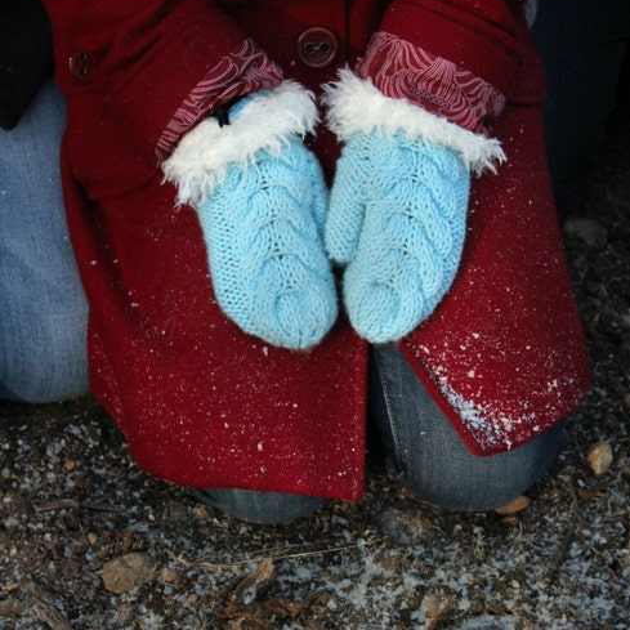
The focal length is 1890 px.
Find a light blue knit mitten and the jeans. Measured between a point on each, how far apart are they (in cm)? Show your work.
Light blue knit mitten: at (266, 229), depth ~ 158.0 cm
Jeans: at (415, 455), depth ~ 171.7 cm
Gap in the image plane ~ 24.0 cm
Depth gap = 171.7 - 158.0 = 13.7 cm
Distance = sqrt(gap in the image plane**2 + depth gap**2) = sqrt(24.0**2 + 13.7**2) = 27.6 cm
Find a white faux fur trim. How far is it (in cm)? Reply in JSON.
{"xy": [402, 117], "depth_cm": 159.9}
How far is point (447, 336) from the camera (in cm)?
162.2
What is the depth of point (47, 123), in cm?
180.7
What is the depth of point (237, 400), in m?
1.622
